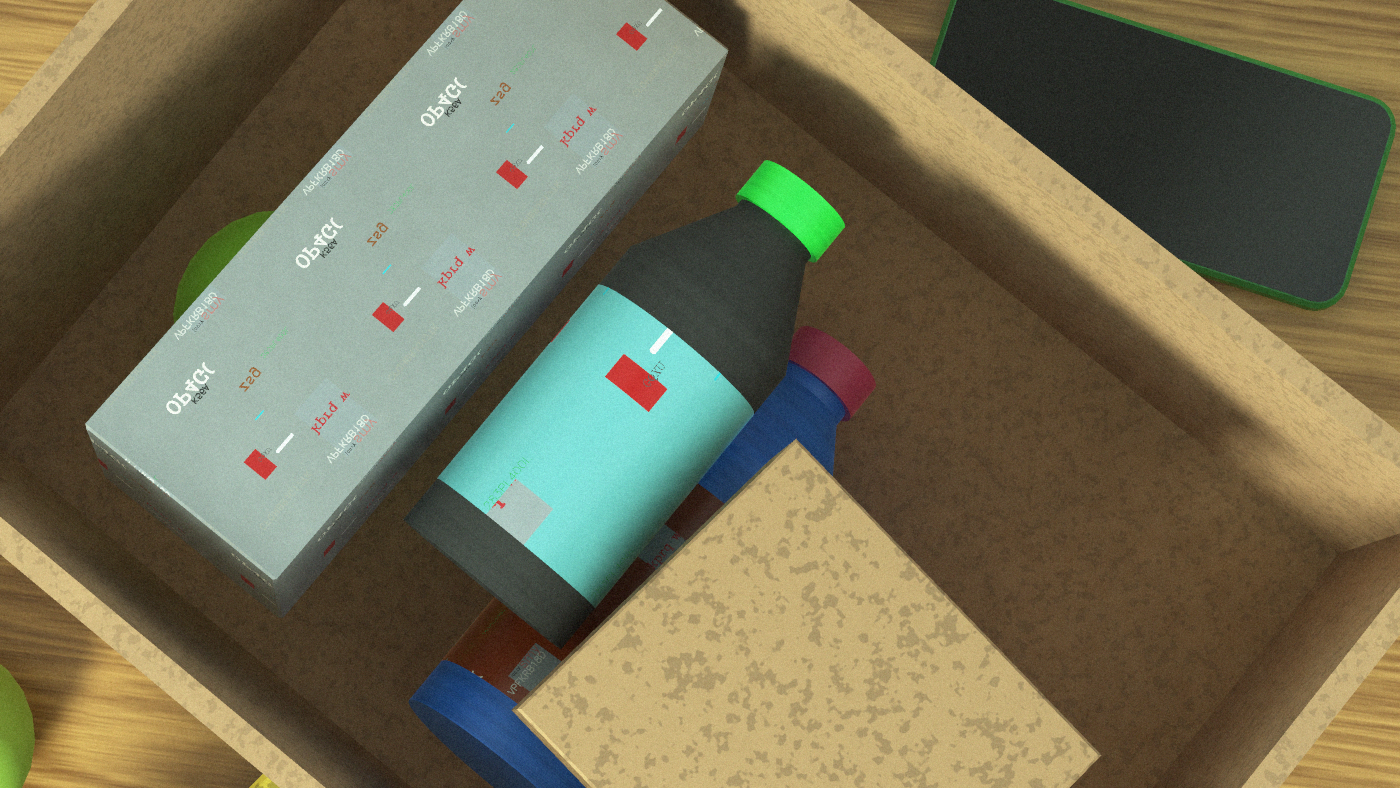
- the bottle at pixel (629, 406) distance from the box at pixel (400, 278): 76 mm
- farther item, the phone at pixel (1184, 139) vs the bottle at pixel (629, 406): The phone
- the surface at (1138, 389) depth value: 957 mm
- lens-to-surface at (748, 649) distance: 793 mm
- the box at pixel (400, 278) depth estimate: 841 mm
- the surface at (1166, 593) distance to camera: 957 mm
- d(the surface at (469, 196), the phone at pixel (1184, 139)): 254 mm
- the surface at (1138, 389)–the surface at (1166, 593) distance: 66 mm
